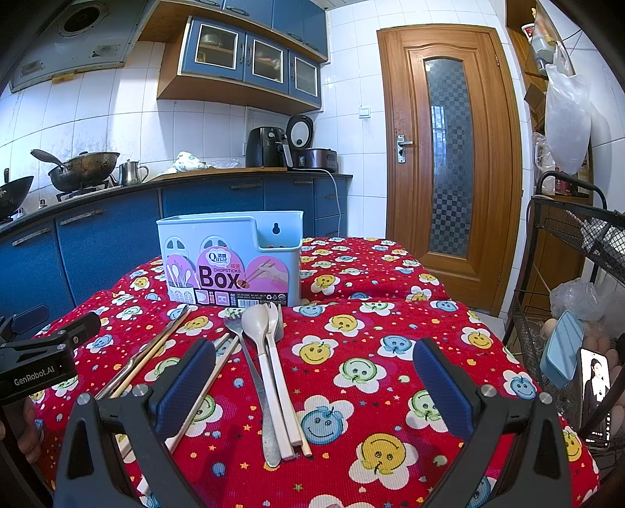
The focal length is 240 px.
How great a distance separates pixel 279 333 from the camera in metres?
0.213

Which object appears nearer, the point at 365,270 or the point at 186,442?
the point at 186,442

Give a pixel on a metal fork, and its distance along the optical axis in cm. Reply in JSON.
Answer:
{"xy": [248, 357], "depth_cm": 18.7}

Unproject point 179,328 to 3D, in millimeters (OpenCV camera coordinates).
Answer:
(-147, 63, 230)

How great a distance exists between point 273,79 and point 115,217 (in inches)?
45.89

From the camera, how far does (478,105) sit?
2.890ft

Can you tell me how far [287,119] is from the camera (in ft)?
5.228

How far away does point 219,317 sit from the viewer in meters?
0.255

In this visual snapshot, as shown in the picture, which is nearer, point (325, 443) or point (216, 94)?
point (325, 443)

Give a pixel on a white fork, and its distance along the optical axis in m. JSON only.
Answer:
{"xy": [278, 372], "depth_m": 0.160}

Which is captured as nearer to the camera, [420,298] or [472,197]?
[420,298]

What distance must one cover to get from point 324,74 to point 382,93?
20.32 inches

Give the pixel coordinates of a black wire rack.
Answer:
(578, 274)

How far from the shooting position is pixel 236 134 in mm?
1311

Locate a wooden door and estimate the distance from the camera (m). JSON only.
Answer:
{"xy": [449, 156], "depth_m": 1.110}

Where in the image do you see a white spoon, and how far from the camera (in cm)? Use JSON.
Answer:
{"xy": [256, 332], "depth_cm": 20.2}

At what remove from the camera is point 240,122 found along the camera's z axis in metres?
1.302

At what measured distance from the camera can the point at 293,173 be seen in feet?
3.608

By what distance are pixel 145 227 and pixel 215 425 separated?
2.386ft

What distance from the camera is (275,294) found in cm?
27.9

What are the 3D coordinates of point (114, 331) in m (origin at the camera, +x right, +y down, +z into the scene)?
(-0.239, 0.073, 0.208)

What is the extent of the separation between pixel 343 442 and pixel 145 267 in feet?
1.560
